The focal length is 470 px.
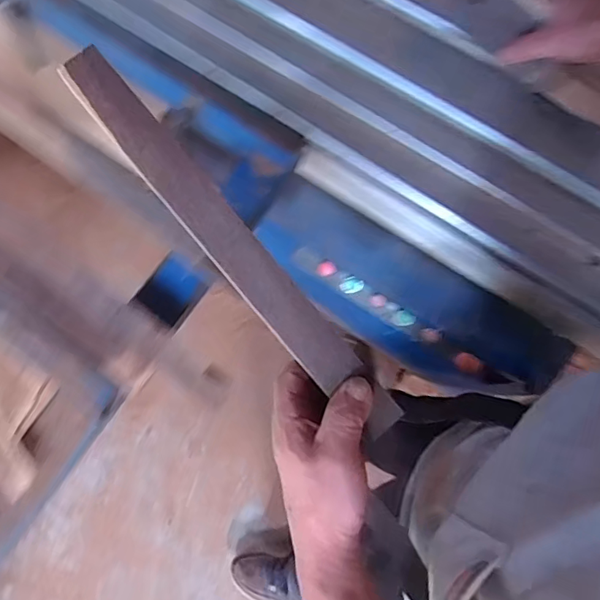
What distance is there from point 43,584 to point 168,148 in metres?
1.254

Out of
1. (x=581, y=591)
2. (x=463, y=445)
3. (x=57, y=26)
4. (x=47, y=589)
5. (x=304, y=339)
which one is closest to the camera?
(x=581, y=591)

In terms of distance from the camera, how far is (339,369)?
359 millimetres

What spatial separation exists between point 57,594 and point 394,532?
108.9 cm

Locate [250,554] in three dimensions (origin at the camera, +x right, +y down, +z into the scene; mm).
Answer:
(-130, 606, 1202)

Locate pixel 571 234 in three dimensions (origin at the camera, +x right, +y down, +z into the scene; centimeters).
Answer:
(29.6, -7.7, 56.3)

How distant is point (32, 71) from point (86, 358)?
383mm

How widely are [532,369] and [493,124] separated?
33.3 centimetres

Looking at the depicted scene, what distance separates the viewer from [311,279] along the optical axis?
86.4 cm

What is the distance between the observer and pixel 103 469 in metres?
1.195

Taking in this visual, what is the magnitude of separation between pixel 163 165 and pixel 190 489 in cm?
108.1

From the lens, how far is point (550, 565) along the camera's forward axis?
9.26 inches

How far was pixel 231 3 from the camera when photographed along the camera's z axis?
1.895 ft

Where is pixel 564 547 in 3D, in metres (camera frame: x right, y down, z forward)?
(0.112, 0.106, 0.235)

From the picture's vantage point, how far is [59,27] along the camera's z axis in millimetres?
547

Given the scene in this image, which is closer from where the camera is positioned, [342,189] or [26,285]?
[26,285]

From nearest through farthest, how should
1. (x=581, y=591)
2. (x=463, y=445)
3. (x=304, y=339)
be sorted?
(x=581, y=591) → (x=304, y=339) → (x=463, y=445)

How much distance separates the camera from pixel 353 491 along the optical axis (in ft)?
1.083

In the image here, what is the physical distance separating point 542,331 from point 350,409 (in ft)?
1.448

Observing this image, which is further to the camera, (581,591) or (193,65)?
(193,65)

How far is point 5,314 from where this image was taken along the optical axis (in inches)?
18.41

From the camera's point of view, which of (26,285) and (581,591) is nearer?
(581,591)

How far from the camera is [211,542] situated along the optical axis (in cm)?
122.0
